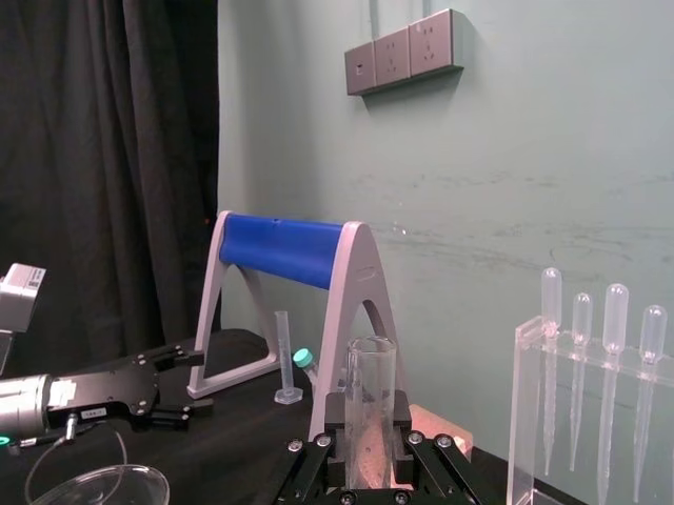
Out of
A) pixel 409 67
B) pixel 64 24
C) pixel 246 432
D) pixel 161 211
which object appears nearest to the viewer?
pixel 246 432

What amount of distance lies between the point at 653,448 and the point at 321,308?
0.753m

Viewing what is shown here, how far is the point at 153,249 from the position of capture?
934 millimetres

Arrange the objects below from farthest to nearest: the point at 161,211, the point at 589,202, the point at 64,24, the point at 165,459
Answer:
the point at 64,24 → the point at 161,211 → the point at 589,202 → the point at 165,459

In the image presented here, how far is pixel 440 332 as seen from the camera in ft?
2.712

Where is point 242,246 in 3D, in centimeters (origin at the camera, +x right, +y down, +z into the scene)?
(-13.6, -1.7, 57.5)

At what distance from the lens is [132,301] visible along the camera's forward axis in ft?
3.347

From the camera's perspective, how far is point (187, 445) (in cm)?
50.9

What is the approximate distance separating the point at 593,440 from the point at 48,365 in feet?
4.167

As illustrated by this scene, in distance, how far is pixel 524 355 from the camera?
1.144ft

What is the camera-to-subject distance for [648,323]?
292 mm

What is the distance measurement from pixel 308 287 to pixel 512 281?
0.598 meters

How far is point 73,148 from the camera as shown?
103.8 centimetres

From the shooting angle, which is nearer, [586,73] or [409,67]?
[586,73]

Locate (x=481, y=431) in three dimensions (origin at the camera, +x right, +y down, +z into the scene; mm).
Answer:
(269, 331, 789)

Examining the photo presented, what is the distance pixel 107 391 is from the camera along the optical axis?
405 millimetres

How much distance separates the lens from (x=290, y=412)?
1.879 ft

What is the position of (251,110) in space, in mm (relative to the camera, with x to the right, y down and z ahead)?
(-267, -441, 1227)

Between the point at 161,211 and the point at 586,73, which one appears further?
the point at 161,211

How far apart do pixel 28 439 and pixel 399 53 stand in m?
0.760

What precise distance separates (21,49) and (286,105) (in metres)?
0.642

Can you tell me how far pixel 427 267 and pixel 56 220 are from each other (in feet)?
3.145

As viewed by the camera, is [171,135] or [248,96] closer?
[171,135]
